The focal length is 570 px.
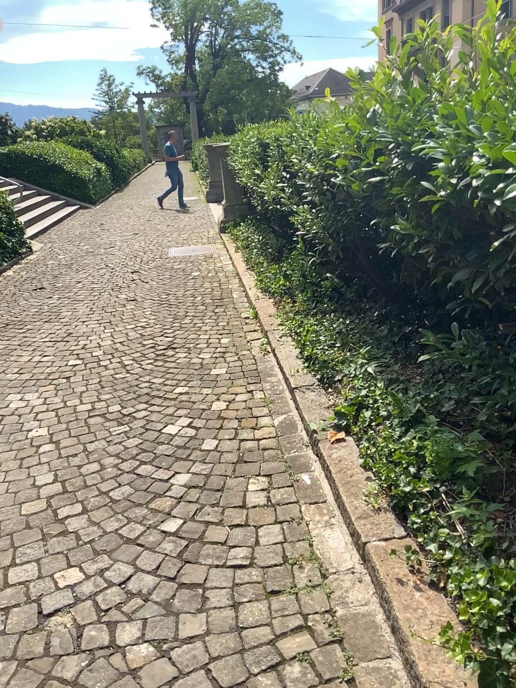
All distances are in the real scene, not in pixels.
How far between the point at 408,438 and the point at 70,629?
1367mm

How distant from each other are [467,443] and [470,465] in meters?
0.09

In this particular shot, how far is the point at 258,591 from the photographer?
1.86 m

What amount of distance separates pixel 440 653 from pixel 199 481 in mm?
1260

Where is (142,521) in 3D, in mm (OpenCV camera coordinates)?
(-450, 728, 2250)

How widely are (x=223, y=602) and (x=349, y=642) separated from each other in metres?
0.42

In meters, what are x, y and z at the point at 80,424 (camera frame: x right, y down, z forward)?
(-0.94, 0.47, 3.06)

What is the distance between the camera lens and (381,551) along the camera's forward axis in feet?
6.11

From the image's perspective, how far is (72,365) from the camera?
389cm

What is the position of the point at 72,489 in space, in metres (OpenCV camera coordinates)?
(-0.80, 0.67, 2.49)

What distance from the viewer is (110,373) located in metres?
3.72

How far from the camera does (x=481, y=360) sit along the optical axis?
2.05m

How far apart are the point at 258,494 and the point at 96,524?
651mm

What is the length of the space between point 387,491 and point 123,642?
103cm

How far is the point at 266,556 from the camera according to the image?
2.02 meters

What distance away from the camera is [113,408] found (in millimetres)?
3219

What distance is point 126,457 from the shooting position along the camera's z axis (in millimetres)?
2729

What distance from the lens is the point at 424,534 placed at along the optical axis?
1819mm
